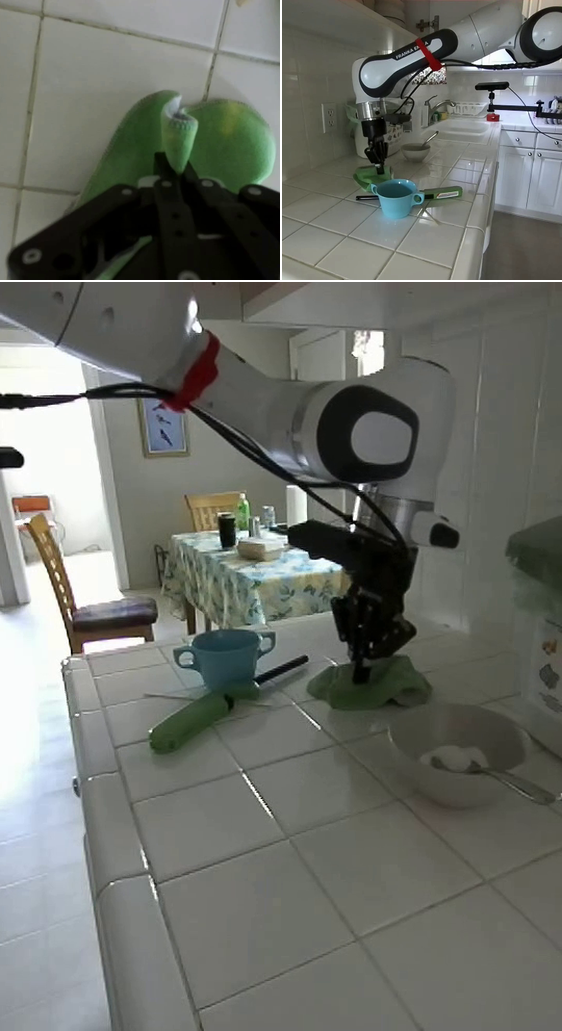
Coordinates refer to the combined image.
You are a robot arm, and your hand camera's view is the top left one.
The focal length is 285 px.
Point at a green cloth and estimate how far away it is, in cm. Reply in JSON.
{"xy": [230, 147], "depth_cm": 18.4}
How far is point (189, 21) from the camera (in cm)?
18.1
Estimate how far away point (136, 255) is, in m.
0.089
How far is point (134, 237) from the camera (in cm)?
12.4
